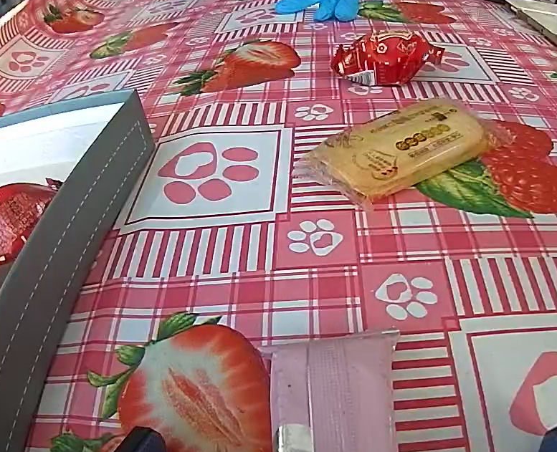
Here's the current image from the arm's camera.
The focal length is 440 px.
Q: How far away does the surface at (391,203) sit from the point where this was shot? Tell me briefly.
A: 16.6 cm or so.
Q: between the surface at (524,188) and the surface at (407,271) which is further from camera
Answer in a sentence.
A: The more distant is the surface at (524,188).
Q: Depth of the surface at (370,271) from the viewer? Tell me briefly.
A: About 14.2 cm from the camera.
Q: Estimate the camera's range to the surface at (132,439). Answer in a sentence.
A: I'd say 9.4 cm.
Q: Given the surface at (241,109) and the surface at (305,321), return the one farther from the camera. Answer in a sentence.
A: That's the surface at (241,109).
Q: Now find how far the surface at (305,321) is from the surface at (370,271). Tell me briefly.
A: Straight line: 2.8 cm.
